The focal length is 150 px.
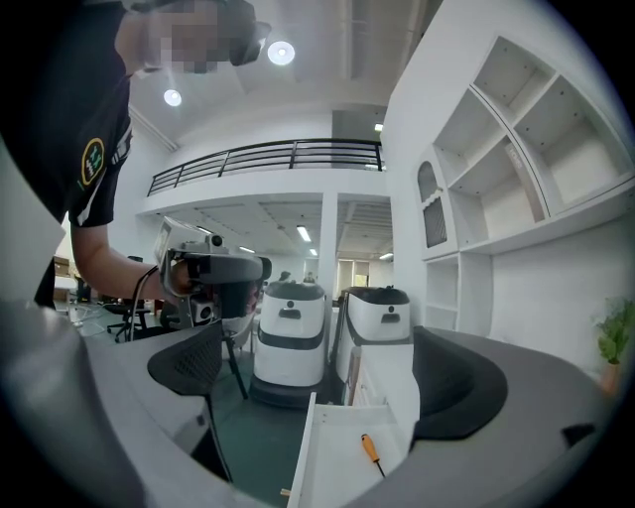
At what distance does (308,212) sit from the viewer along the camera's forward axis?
123.88 inches

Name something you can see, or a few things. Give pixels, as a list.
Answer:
- drawer (303, 451)
- screwdriver (369, 451)

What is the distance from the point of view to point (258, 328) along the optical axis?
113.0cm

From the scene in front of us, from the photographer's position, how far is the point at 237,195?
2.168m

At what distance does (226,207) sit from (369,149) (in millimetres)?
3232

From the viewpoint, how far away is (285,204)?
287.7cm

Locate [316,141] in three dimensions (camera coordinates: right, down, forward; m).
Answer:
(-0.004, -2.123, 2.396)

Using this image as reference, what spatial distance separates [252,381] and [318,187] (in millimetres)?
2386

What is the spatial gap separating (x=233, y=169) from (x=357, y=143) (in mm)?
2416

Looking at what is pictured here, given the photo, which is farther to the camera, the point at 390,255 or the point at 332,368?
the point at 390,255

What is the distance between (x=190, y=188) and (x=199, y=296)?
11.131ft

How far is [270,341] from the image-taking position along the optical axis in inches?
41.57

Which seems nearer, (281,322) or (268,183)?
(281,322)

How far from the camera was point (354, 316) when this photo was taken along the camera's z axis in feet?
3.893

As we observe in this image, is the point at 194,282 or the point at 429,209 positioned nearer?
the point at 194,282

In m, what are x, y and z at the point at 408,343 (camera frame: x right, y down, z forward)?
(0.769, 0.738, 1.033)

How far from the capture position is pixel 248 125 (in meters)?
2.823

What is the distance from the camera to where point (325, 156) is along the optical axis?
2371mm
